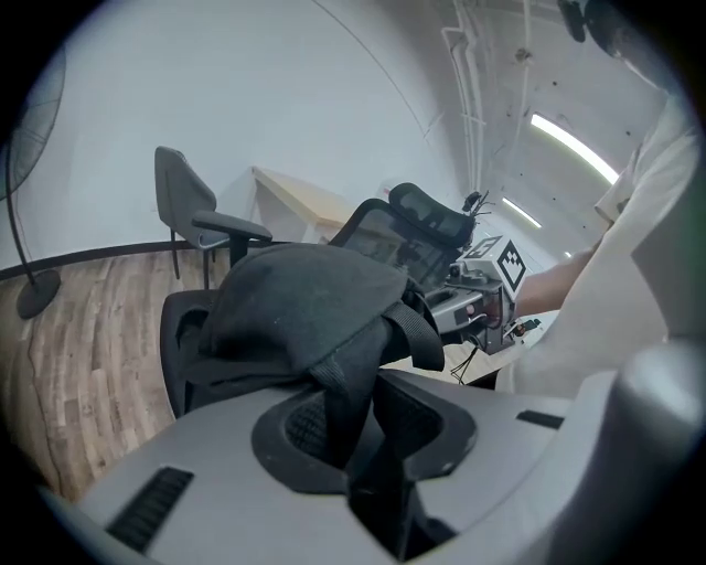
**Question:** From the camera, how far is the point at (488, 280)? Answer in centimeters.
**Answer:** Maybe 18.2 cm.

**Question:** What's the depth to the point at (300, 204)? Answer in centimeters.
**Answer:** About 67.0 cm.

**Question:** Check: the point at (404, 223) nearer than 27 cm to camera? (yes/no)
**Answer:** No

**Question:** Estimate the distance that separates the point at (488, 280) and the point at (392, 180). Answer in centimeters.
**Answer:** About 250.5 cm.

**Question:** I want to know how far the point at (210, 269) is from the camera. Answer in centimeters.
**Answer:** Its depth is about 100.9 cm.

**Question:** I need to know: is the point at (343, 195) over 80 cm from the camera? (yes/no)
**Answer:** Yes

